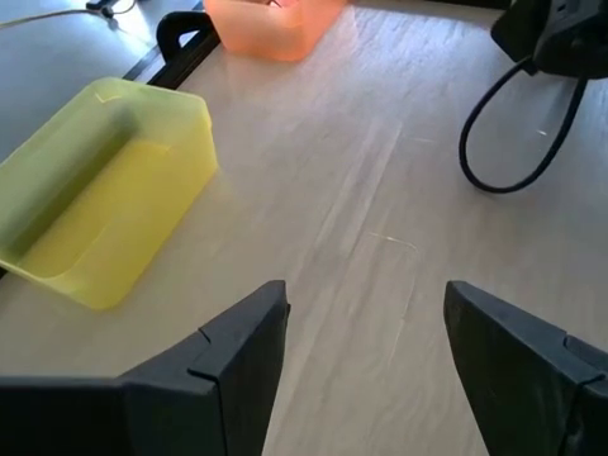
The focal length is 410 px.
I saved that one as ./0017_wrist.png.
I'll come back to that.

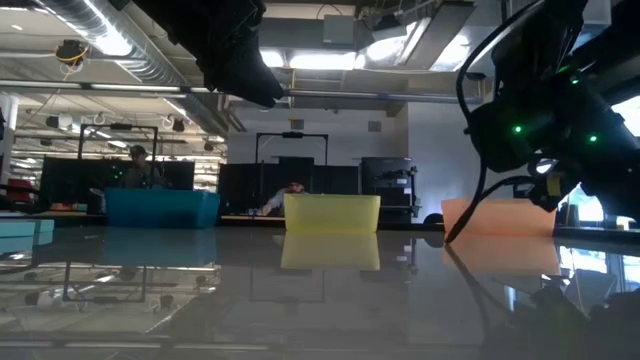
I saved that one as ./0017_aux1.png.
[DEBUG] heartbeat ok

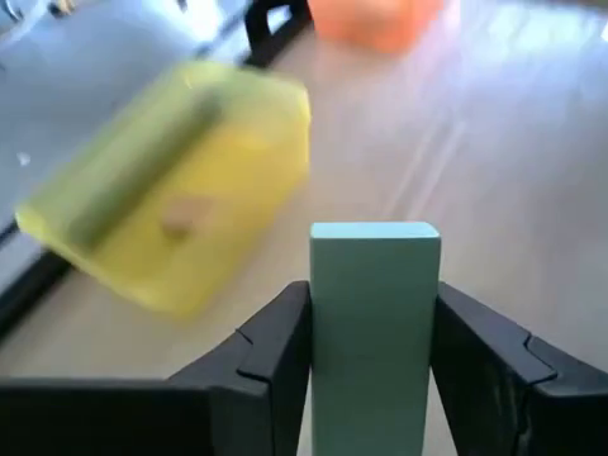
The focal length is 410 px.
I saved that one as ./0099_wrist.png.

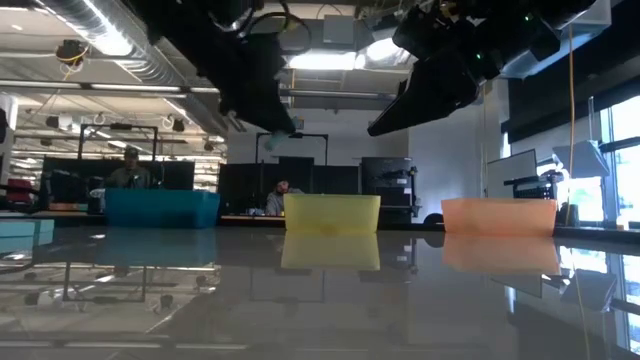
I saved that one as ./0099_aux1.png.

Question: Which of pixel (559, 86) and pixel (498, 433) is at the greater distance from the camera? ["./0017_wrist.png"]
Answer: pixel (559, 86)

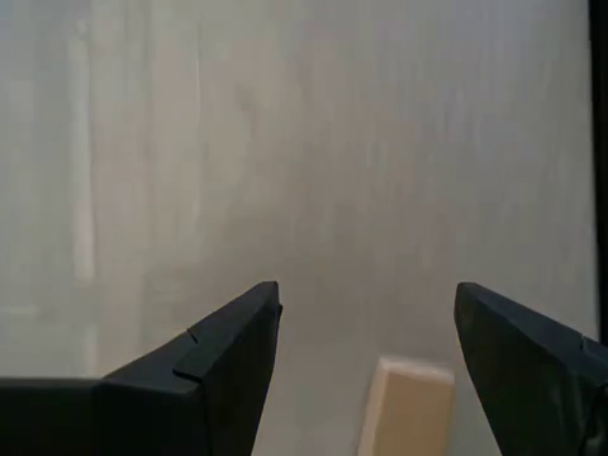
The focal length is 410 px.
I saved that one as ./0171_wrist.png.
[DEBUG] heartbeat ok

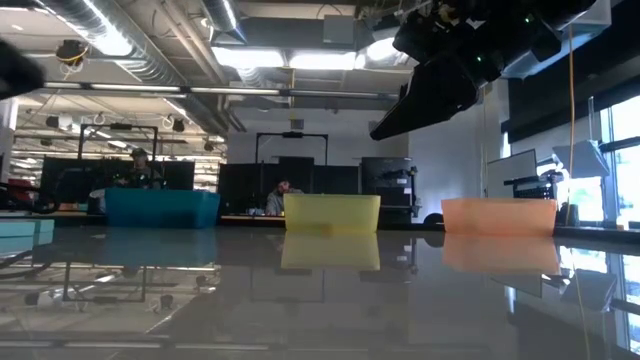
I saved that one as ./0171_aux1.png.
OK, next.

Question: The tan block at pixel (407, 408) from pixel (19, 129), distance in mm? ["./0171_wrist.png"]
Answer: 175 mm

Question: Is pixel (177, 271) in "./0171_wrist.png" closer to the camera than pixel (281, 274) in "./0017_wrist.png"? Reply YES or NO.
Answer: YES

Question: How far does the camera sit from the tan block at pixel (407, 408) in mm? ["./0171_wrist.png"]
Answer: 150 mm

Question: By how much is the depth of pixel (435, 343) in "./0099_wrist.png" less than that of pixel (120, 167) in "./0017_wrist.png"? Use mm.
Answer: 309 mm

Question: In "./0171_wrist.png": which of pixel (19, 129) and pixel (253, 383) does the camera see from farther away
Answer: pixel (19, 129)

